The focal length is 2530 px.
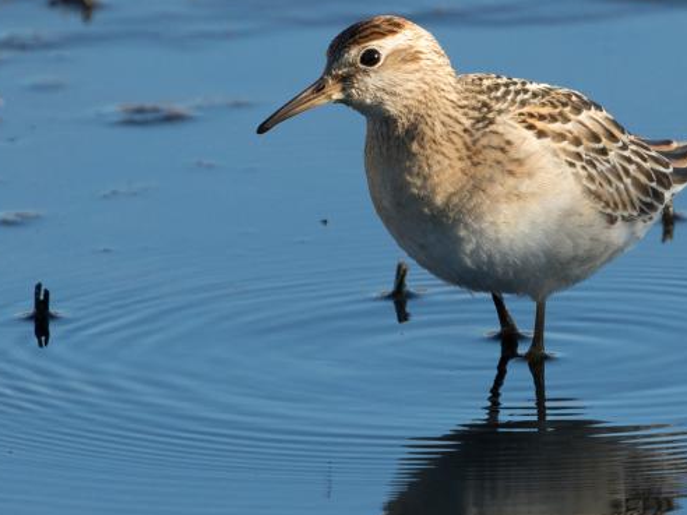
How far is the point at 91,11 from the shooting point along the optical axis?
12.2m

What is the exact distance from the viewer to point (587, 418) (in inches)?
318

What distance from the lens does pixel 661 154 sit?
9424mm

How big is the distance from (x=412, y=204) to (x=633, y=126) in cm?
208

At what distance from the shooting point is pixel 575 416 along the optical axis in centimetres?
809

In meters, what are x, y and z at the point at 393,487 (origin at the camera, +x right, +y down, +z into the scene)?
(0.15, 0.67, 7.40)

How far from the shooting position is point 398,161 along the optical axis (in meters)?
8.75

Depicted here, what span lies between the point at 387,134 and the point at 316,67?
2.60 metres

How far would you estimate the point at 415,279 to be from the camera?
963 centimetres

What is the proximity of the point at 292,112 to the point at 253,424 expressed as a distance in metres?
1.39

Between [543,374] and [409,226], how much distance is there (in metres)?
0.69

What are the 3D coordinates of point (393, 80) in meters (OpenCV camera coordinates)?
(0.17, -0.62, 8.80)

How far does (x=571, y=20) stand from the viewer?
1208 centimetres

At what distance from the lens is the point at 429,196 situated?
8.65 m

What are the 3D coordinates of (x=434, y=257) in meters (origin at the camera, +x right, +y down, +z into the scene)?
(0.31, 0.00, 8.70)

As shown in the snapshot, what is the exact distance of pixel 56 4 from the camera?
1227 cm

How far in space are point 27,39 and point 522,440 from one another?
4735 mm
